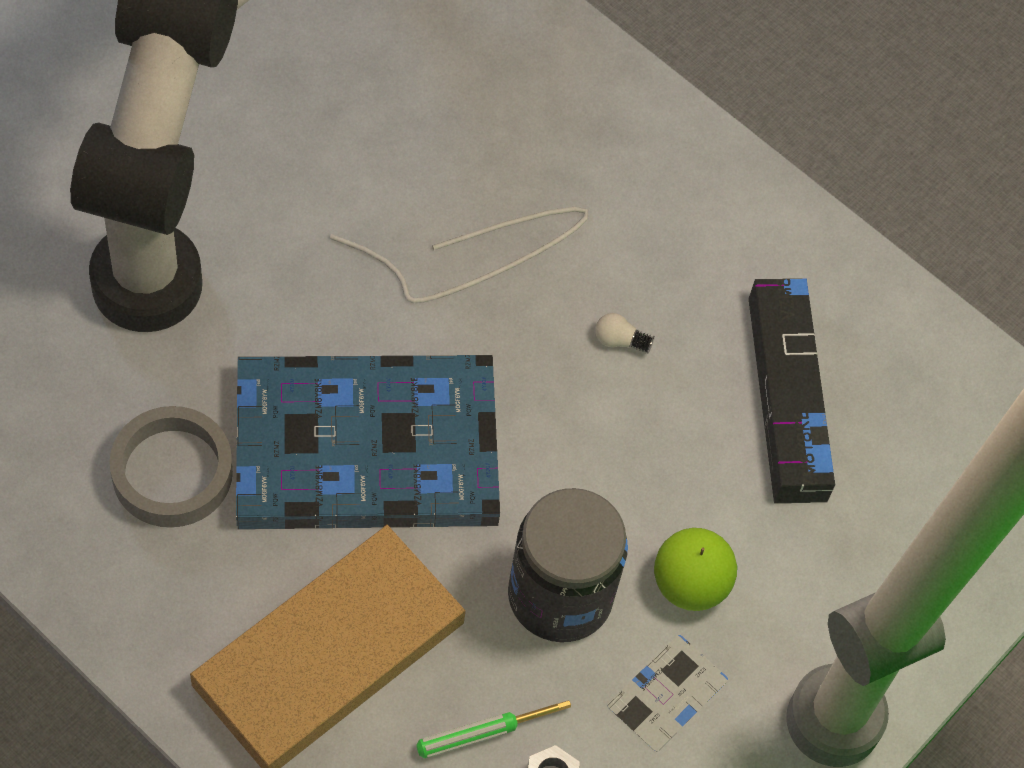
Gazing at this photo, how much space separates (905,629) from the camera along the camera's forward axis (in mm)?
1563

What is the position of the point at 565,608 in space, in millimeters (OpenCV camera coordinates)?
(41, 171, 1751)

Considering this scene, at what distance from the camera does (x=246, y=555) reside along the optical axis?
1834 mm

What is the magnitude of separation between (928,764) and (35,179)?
51.68 inches

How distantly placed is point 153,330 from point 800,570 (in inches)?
22.43

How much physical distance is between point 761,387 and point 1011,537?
23.9 centimetres

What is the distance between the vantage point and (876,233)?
79.48 inches

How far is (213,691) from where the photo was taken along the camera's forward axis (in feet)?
5.739

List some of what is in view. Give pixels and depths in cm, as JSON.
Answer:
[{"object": "bulb", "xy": [621, 333], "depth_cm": 192.5}, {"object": "book", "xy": [366, 442], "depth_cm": 186.1}]

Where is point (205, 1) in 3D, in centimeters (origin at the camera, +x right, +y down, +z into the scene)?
(-23.4, -29.1, 175.2)

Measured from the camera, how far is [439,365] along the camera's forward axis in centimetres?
189.8

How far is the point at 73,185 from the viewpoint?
1765 millimetres

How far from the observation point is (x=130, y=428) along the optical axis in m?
1.852

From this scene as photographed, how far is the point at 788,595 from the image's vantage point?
1.852 meters

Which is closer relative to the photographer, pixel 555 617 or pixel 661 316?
pixel 555 617

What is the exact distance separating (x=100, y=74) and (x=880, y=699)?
87.9 cm

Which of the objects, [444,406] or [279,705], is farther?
[444,406]

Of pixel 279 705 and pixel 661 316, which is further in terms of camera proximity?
pixel 661 316
